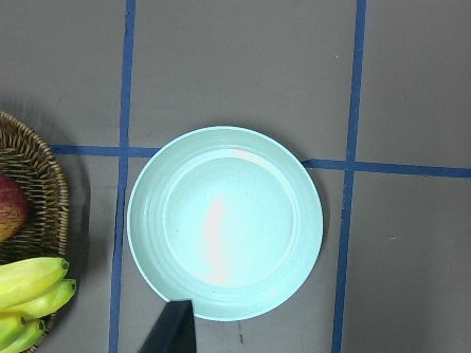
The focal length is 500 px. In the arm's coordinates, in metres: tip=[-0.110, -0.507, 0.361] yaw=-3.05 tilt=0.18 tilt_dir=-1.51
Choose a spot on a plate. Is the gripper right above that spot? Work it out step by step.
Plate: pixel (224, 212)
Spot straight below the gripper: (324, 216)
Error right in the picture ≈ -0.105 m
Error up in the picture ≈ 0.005 m
Picture right, in the arm's axes = (cos(yaw), sin(yaw)) = (cos(-3.05), sin(-3.05)) = (-0.996, -0.091)
Picture up, in the arm's axes = (-sin(yaw), cos(yaw)) = (0.091, -0.996)
Move = error right × picture right + error up × picture up = -0.105 × (-0.996, -0.091) + 0.005 × (0.091, -0.996) = (0.105, 0.005) m
Goal = tip + move = (-0.110, -0.507) + (0.105, 0.005) = (-0.005, -0.502) m
Distance to move = √(0.105² + 0.005²) = 0.105 m
Lined up (within 0.02 m)? 0.105 ≥ 0.02, so no
